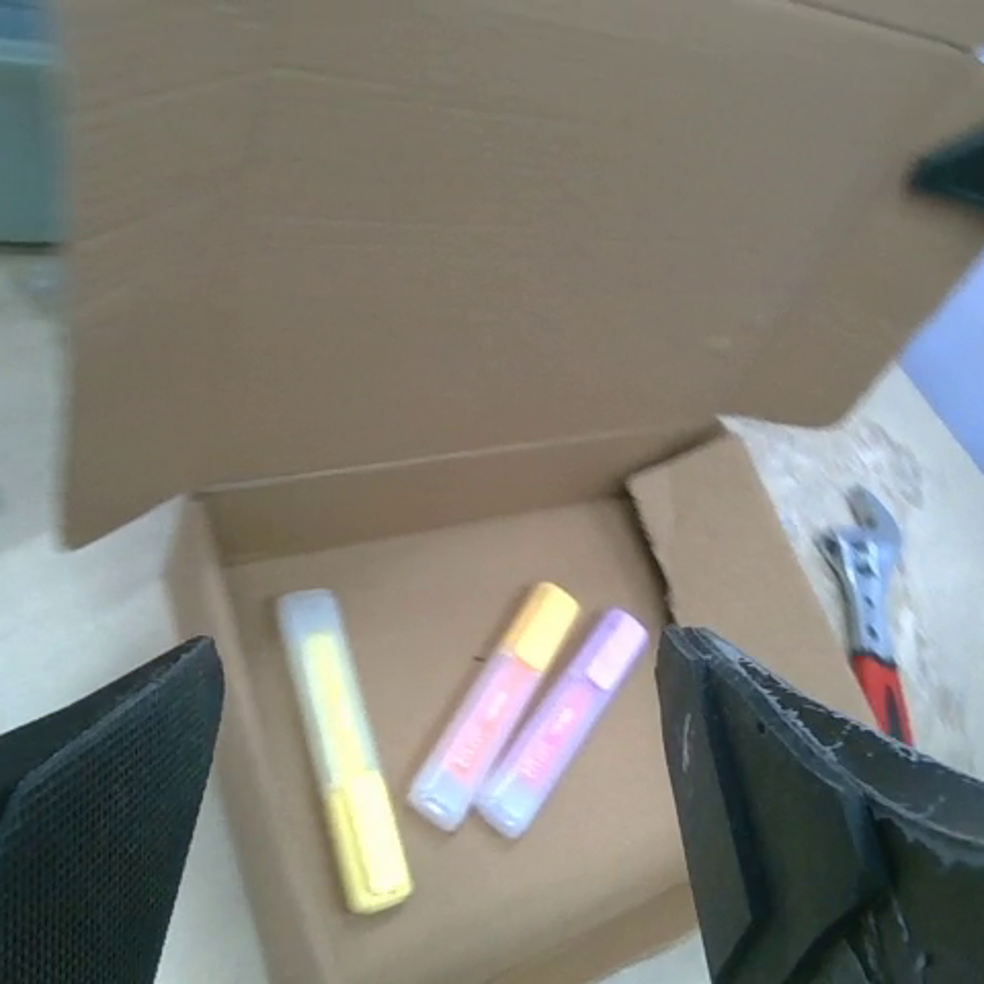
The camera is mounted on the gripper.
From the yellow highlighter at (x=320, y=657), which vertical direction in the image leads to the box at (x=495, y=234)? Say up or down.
up

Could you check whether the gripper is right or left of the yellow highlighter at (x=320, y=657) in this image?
right

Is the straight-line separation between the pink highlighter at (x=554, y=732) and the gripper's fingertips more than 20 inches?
Nope.

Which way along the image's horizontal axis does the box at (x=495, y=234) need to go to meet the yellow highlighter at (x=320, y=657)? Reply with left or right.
left

